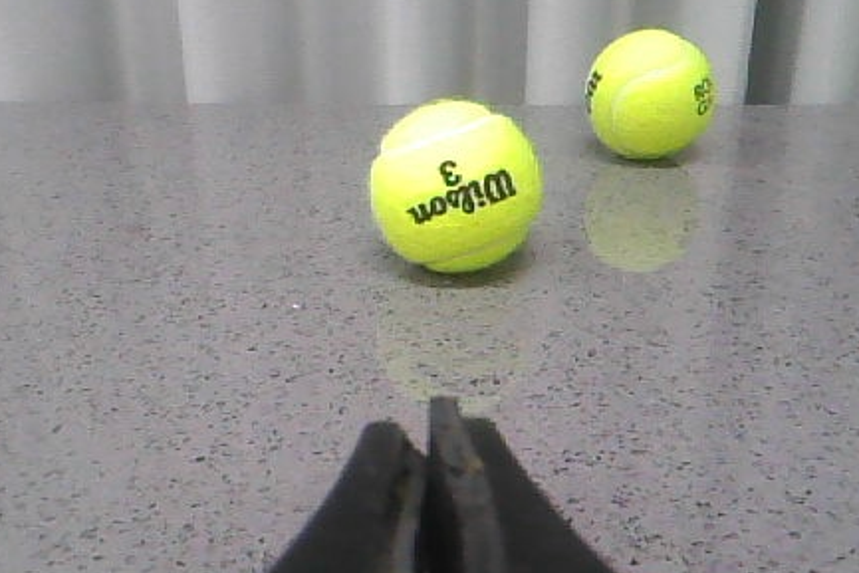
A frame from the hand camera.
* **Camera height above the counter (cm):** 15.6
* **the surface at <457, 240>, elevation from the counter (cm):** 2.2
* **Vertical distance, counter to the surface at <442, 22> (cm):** 5.3
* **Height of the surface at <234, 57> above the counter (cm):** 3.1
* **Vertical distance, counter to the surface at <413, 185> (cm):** 4.2
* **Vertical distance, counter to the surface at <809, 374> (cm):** 0.0
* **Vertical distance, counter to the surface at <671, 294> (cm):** 0.0
